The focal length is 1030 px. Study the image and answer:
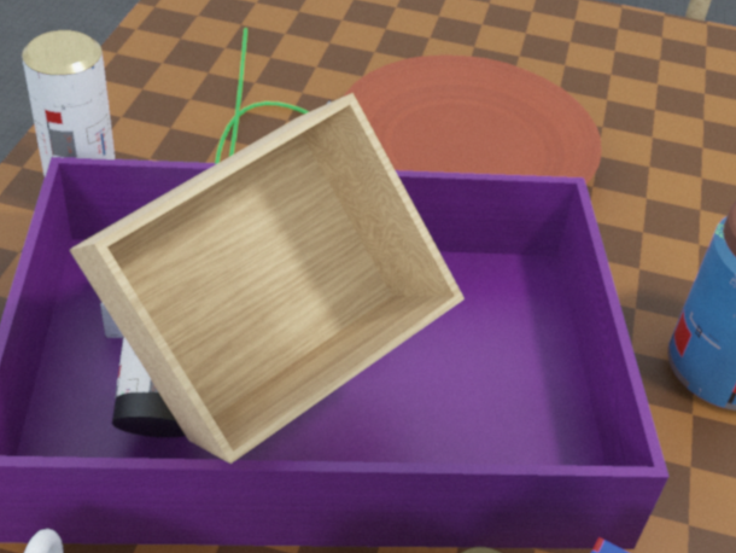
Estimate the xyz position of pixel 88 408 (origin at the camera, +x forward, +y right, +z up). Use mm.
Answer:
(660, -178, -84)

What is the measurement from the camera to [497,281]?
0.77m

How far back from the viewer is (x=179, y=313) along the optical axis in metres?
0.61

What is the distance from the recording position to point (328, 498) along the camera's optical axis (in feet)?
1.87

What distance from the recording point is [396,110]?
2.992 feet

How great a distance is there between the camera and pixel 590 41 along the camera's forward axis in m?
1.03

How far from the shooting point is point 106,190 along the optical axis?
0.74m

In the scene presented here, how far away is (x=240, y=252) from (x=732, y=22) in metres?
1.98

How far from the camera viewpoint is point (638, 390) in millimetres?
610

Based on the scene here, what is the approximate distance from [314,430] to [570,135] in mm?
380

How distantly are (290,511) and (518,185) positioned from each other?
0.30 meters

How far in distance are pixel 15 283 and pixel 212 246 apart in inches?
5.00

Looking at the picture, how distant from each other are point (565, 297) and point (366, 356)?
24.8 centimetres

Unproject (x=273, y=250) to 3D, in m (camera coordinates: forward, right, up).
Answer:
(0.633, -0.058, 0.016)

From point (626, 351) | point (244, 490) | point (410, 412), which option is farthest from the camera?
point (410, 412)

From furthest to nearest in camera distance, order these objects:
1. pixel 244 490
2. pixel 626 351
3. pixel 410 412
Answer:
pixel 410 412, pixel 626 351, pixel 244 490

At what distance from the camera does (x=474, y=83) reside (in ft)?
3.09

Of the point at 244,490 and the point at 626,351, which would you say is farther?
the point at 626,351

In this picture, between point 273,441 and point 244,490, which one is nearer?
point 244,490

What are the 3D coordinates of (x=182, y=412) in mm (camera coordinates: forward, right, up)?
(572, -102, -75)

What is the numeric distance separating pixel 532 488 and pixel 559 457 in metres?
0.10

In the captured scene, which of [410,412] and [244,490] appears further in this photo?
[410,412]

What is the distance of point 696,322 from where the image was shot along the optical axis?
26.71 inches
